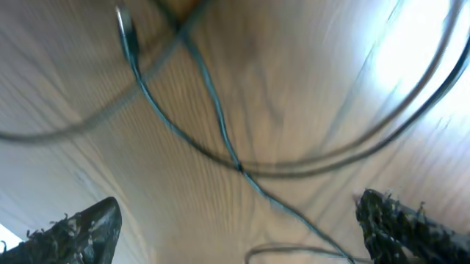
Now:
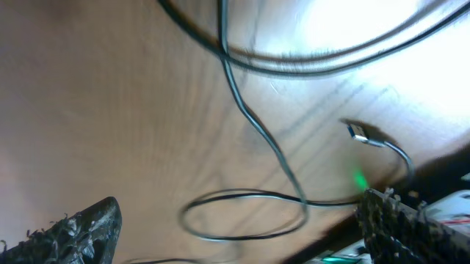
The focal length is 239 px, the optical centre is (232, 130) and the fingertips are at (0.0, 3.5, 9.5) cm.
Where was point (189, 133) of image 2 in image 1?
[233, 206]
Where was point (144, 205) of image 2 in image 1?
[217, 251]
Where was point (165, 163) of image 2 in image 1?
[225, 224]
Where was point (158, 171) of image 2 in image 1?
[221, 228]
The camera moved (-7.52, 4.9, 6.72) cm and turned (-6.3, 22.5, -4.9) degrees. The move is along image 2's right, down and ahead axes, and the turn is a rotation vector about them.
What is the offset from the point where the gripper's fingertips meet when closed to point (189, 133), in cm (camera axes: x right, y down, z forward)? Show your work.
Match in image 1: (233, 206)
Lens distortion: small
With the camera's turn undone = (233, 206) rotated by (6.3, -22.5, 4.9) degrees = (130, 178)
Parallax in x = 130 - 189 = -59 px
Pixels from centre = 130 - 232 = -102 px
Depth = (focal length × move right - pixels from centre × move ahead) / parallax = (239 × (-7.52) - (-102) × 6.72) / (-59) = (-1797.28 - (-685.44)) / (-59) = -1111.84 / (-59) = 18.8 cm
Right of the camera = (x - centre x) × depth / focal length = (189 - 232) × 18.8 / 239 = -3.4 cm
Down from the camera = (y - centre y) × depth / focal length = (133 - 130) × 18.8 / 239 = 0.2 cm
From the fingertips = (right, down, depth) - fingertips = (-3.4, 0.2, 18.8) - (0.0, 3.5, 9.5) = (-3.4, -3.3, 9.3) cm
Between the fingers? no
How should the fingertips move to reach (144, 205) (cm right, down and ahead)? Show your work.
Match in image 1: (217, 251)
Lens distortion: small
With the camera's turn undone = (217, 251) rotated by (6.3, -22.5, 4.9) degrees = (108, 225)
Parallax in x = 108 - 144 = -36 px
Pixels from centre = 108 - 232 = -124 px
Depth = (focal length × move right - pixels from centre × move ahead) / parallax = (239 × (-7.52) - (-124) × 6.72) / (-36) = (-1797.28 - (-833.28)) / (-36) = -964 / (-36) = 26.8 cm
Right of the camera = (x - centre x) × depth / focal length = (144 - 232) × 26.8 / 239 = -9.9 cm
Down from the camera = (y - centre y) × depth / focal length = (205 - 130) × 26.8 / 239 = 8.4 cm
From the fingertips = (right, down, depth) - fingertips = (-9.9, 8.4, 26.8) - (0.0, 3.5, 9.5) = (-9.9, 4.9, 17.3) cm
Between the fingers? no
